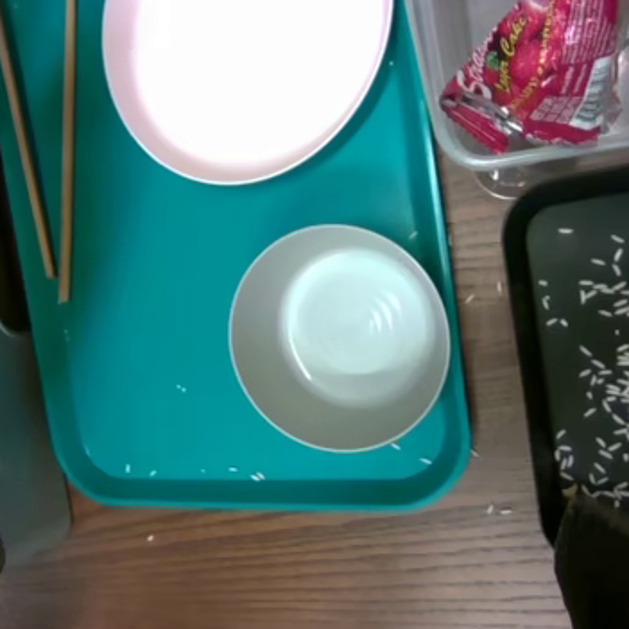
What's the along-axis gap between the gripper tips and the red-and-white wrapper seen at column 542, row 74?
About 16.9 centimetres, forward only.
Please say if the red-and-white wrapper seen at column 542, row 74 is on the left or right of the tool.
The red-and-white wrapper seen at column 542, row 74? right.
